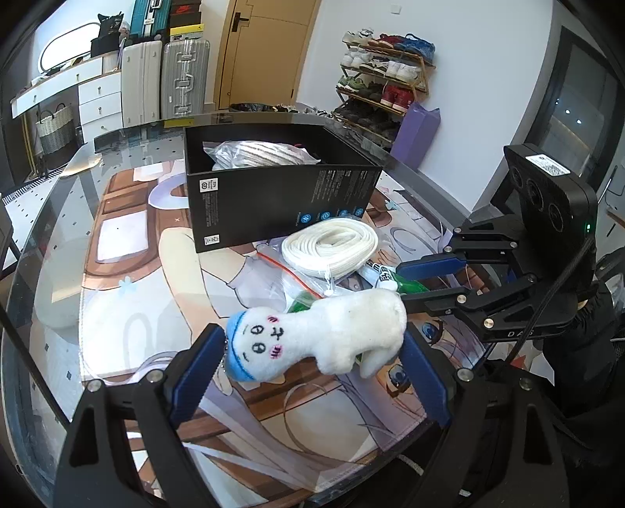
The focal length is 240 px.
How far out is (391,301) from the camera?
0.102 metres

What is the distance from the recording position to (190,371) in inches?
2.91

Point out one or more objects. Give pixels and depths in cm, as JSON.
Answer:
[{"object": "open black box", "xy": [281, 199], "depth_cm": 18.7}, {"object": "printed mat", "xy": [129, 274], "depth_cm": 15.3}, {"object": "white plush toy", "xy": [324, 332], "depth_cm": 9.8}]

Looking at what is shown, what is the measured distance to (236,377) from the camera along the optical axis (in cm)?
9.7

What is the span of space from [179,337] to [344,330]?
11.0cm

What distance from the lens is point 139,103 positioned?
3.520 ft

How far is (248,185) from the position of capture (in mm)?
162

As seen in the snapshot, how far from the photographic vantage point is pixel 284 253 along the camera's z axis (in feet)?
0.599

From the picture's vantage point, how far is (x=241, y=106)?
1109 millimetres

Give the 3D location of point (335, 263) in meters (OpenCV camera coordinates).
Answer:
(0.017, 0.003, 0.170)

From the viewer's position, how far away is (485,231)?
0.564 feet

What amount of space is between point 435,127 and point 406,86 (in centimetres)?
33.3

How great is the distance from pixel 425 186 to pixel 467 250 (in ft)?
0.977

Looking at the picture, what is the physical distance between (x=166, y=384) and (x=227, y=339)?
0.044 metres

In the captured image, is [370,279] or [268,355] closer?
[268,355]

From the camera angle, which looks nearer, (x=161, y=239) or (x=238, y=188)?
(x=238, y=188)

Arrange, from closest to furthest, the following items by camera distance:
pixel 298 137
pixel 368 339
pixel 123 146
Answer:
pixel 368 339 < pixel 298 137 < pixel 123 146

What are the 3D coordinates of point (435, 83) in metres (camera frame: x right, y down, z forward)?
(0.828, -1.178, 1.114)
